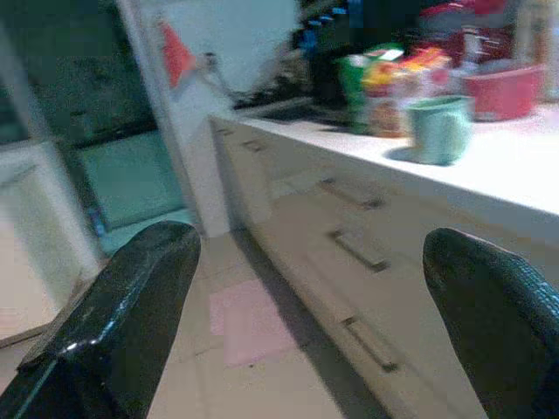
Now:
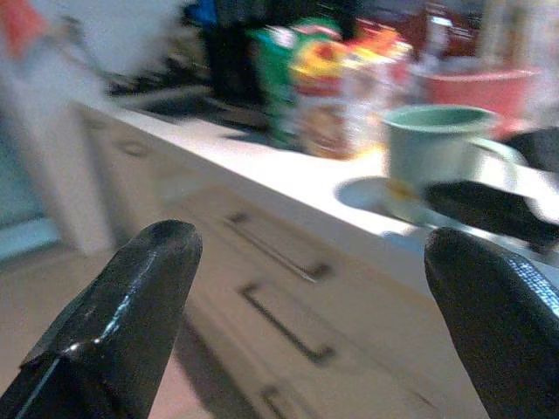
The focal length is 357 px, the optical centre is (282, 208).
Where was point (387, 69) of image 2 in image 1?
[428, 75]
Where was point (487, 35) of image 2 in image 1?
[520, 42]
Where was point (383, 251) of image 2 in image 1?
[403, 181]
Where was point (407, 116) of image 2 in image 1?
[423, 104]
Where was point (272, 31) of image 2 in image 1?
[350, 58]
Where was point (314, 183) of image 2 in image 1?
[373, 151]
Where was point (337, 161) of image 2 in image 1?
[393, 138]
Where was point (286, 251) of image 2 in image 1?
[356, 198]
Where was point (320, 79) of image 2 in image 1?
[380, 86]
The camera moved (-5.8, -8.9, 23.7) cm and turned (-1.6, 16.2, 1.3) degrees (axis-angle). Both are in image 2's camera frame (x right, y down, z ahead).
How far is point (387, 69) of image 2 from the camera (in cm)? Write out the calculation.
Same point in image 1: (428, 75)
Lens distortion: small
With the camera's turn undone = (428, 75) rotated by (1.6, -16.2, -1.3) degrees = (318, 71)
Disparity in x = 318 - 387 = -69 px
Pixels from centre = 318 - 282 = 36 px
Depth = (focal length * move right - pixels from centre * move ahead) / disparity = (357 * (-5.8) - 36 * 23.7) / (-69) = (-2070.6 - 853.2) / (-69) = -2923.8 / (-69) = 42.4 cm
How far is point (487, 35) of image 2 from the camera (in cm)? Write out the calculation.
Same point in image 1: (520, 42)
Lens distortion: small
With the camera's turn undone = (520, 42) rotated by (1.6, -16.2, -1.3) degrees = (393, 48)
Disparity in x = 393 - 487 = -94 px
Pixels from centre = 393 - 282 = 111 px
Depth = (focal length * move right - pixels from centre * move ahead) / disparity = (357 * (-5.8) - 111 * 23.7) / (-94) = (-2070.6 - 2630.7) / (-94) = -4701.3 / (-94) = 50.0 cm
